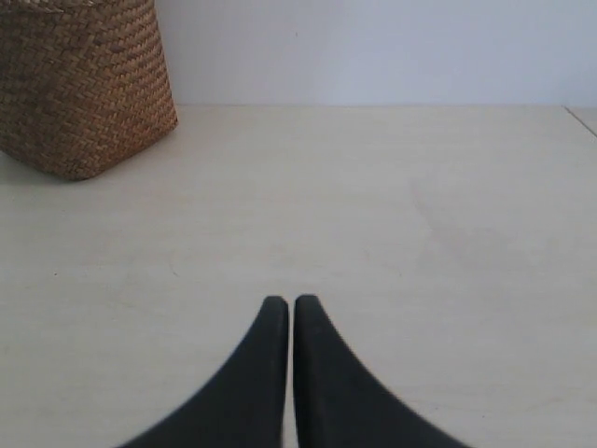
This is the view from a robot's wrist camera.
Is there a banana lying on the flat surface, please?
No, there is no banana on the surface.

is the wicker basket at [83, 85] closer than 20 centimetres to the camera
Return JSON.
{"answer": false}

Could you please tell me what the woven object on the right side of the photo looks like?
The woven object is actually on the left side of the photo, and it has a tightly woven, basket-like texture.

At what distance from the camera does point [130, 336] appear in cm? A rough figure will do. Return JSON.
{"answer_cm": 33}

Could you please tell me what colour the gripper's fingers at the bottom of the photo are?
The gripper's fingers are black.

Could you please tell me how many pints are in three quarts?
Six pints.

